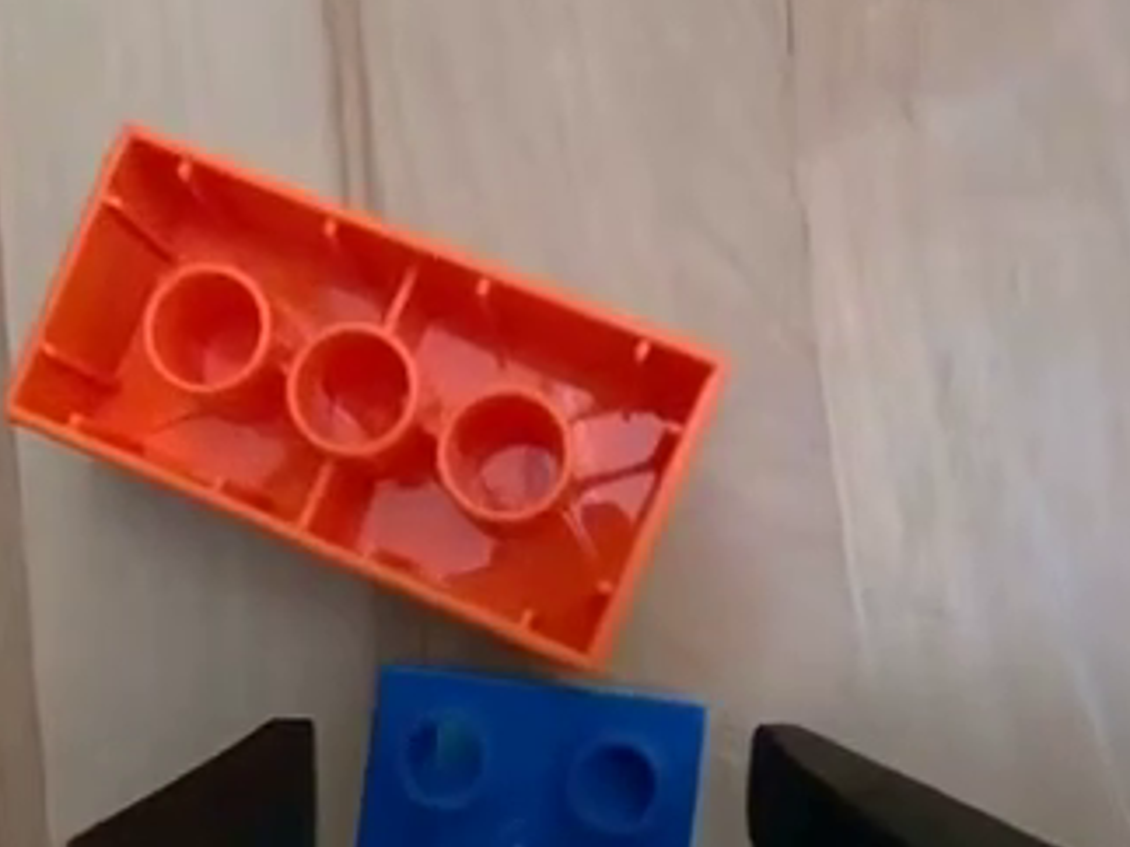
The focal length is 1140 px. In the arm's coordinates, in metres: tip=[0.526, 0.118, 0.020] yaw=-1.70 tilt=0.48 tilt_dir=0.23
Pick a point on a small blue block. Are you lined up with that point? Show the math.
Small blue block: at (533, 845)
Spot straight below the gripper: (557, 759)
Gap right in the image ≈ -0.002 m
Gap up in the image ≈ -0.008 m
Image right, in the arm's axes = (cos(yaw), sin(yaw)) = (cos(-1.70), sin(-1.70)) = (-0.129, -0.992)
Image up, in the arm's axes = (-sin(yaw), cos(yaw)) = (0.992, -0.129)
Move = gap right * image right + gap up * image up = -0.002 * (-0.129, -0.992) + (-0.008) * (0.992, -0.129) = (-0.008, 0.003) m
Goal = tip + move = (0.526, 0.118) + (-0.008, 0.003) = (0.518, 0.121) m
Distance to move = sqrt((-0.008)^2 + 0.003^2) = 0.009 m
Lined up (within 0.02 m)? 0.009 < 0.02, so yes
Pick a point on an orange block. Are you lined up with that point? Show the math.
Orange block: at (362, 390)
Spot straight below the gripper: (557, 759)
Gap right in the image ≈ -0.019 m
Gap up in the image ≈ 0.036 m
Image right, in the arm's axes = (cos(yaw), sin(yaw)) = (cos(-1.70), sin(-1.70)) = (-0.129, -0.992)
Image up, in the arm's axes = (-sin(yaw), cos(yaw)) = (0.992, -0.129)
Move = gap right * image right + gap up * image up = -0.019 * (-0.129, -0.992) + 0.036 * (0.992, -0.129) = (0.038, 0.014) m
Goal = tip + move = (0.526, 0.118) + (0.038, 0.014) = (0.564, 0.132) m
Distance to move = sqrt(0.038^2 + 0.014^2) = 0.040 m
Lined up (within 0.02 m)? 0.040 >= 0.02, so no
